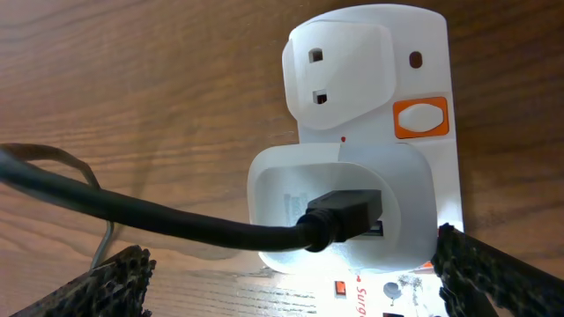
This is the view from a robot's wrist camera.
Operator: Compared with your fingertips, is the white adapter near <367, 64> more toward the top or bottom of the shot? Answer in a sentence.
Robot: The white adapter near <367, 64> is closer to the top edge than the fingertips.
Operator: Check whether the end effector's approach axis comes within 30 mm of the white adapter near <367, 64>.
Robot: no
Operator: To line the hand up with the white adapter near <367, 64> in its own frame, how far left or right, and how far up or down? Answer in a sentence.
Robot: To center the white adapter near <367, 64> on the tool axis, the gripper moves 0.035 m right and 0.057 m up.
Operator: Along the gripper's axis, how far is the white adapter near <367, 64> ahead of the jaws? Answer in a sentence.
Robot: Ignoring sideways offset, the white adapter near <367, 64> is ahead of the fingertips along the gripper's pointing direction by 0.048 m.
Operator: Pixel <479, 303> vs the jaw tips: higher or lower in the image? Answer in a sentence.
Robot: In the image, pixel <479, 303> appears lower than the jaw tips.
